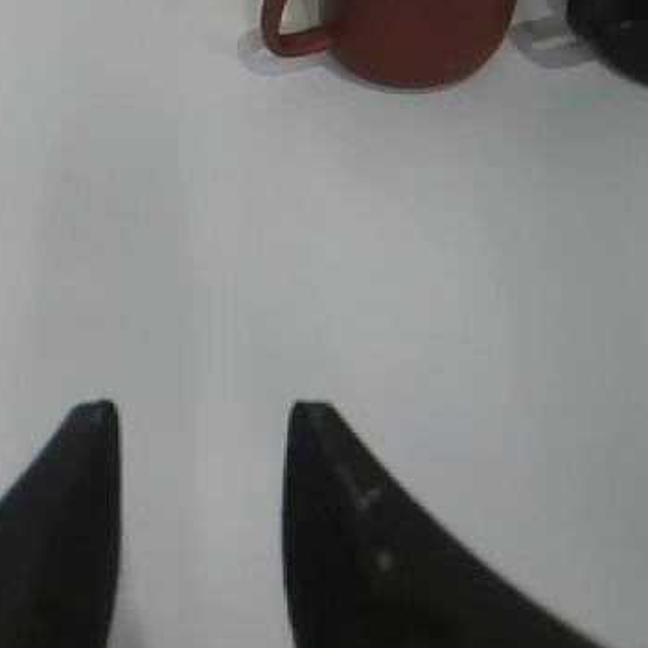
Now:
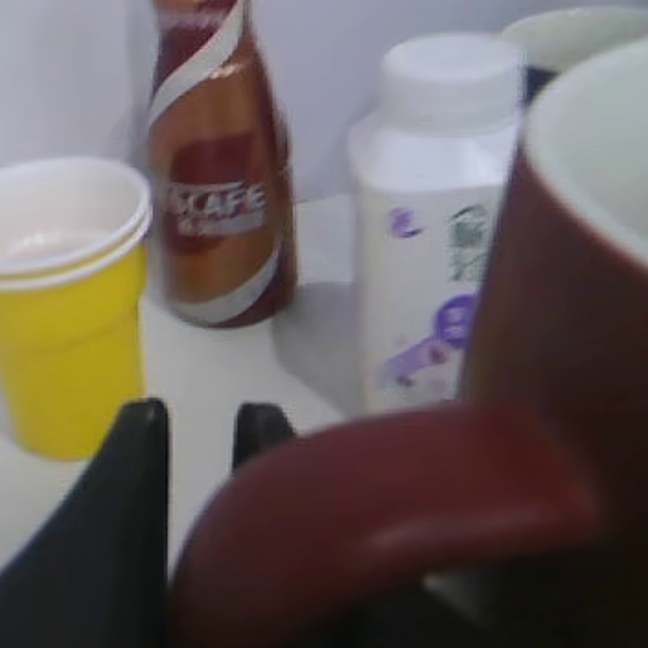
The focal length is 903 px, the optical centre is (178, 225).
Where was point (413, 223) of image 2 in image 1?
out of view
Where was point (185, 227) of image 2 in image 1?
out of view
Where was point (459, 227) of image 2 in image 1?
out of view
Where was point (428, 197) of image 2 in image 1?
out of view
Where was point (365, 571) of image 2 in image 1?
on the gripper
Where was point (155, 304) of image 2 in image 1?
out of view
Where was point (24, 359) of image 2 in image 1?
out of view
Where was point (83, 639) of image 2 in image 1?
on the gripper
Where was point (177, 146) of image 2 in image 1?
out of view
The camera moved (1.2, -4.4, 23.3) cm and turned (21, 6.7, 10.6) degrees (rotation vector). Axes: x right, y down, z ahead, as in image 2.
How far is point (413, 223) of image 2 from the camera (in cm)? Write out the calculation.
In image 1: out of view, so can't triangulate
Depth ~ 26.2 cm
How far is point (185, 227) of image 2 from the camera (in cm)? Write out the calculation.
In image 1: out of view, so can't triangulate
Depth ~ 34.7 cm
